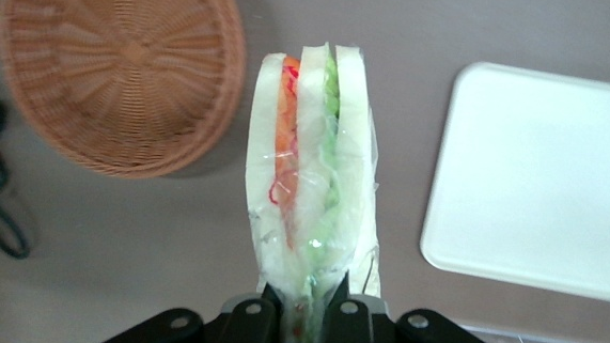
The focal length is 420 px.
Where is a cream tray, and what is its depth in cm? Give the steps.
Location: (565, 180)
Endpoints: (549, 288), (589, 80)
Size in pixels = √((589 − 549)² + (288 − 80)²) = 212 px
Physical size ≈ 26.9 cm
Distance = focal length × physical size / size in pixels = 420 × 26.9 / 212 = 53.3 cm
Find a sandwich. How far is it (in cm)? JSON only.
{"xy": [311, 168], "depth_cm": 13.6}
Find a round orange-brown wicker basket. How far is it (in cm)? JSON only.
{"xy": [115, 40], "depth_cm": 50.4}
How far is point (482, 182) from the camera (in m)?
0.515
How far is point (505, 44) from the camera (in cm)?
48.5
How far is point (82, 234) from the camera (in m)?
0.576
